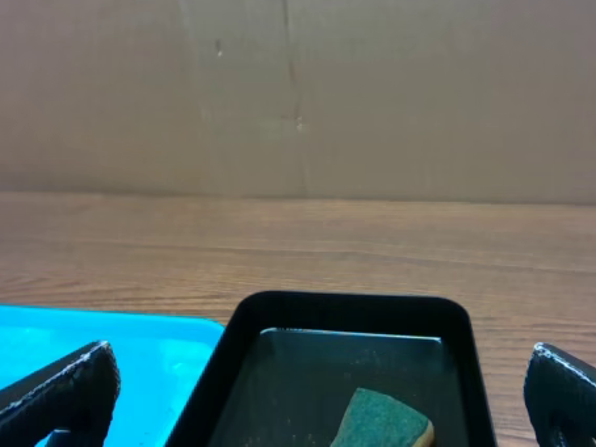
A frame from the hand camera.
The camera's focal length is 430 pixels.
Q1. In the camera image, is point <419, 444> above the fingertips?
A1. No.

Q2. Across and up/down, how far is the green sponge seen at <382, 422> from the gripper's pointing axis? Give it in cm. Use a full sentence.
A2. The alignment correction needed for the green sponge seen at <382, 422> in the end effector's frame is 3.8 cm right and 15.5 cm down.

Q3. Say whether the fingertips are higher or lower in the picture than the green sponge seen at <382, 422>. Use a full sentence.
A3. The fingertips are higher in the picture.

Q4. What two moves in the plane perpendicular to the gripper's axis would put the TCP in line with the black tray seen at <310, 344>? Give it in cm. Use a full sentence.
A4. The sideways and vertical offset from the gripper's axis to the black tray seen at <310, 344> is 0.9 cm left and 18.5 cm down.

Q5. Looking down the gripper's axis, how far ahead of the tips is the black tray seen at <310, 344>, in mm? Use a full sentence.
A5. The axial distance from the jaws to the black tray seen at <310, 344> is 212 mm.

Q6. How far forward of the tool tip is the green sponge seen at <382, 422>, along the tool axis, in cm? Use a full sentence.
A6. Ignoring sideways offset, the green sponge seen at <382, 422> is ahead of the fingertips along the gripper's pointing direction by 11.0 cm.

